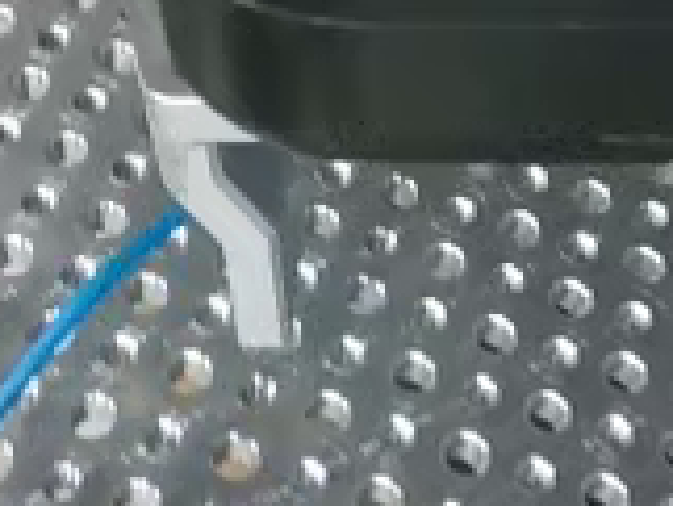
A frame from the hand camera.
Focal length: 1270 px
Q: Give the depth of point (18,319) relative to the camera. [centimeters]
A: 25.5 centimeters
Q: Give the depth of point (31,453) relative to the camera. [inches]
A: 9.5 inches
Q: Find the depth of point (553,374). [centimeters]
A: 25.9 centimeters
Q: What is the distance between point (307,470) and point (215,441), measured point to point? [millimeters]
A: 18 millimeters
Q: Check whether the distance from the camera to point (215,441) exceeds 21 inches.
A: no
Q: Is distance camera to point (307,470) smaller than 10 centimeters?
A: no
